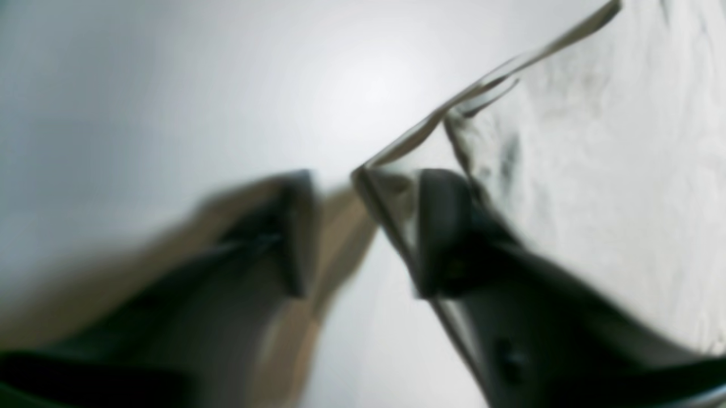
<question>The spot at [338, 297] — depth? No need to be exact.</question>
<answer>0.15 m</answer>
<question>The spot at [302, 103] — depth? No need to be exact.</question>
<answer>0.13 m</answer>
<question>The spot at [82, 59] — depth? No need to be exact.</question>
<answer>0.10 m</answer>
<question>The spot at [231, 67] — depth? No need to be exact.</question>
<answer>0.12 m</answer>
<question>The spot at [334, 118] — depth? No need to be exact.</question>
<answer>0.14 m</answer>
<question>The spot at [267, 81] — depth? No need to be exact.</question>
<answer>0.12 m</answer>
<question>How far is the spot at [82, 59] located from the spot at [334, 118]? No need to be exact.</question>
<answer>0.09 m</answer>
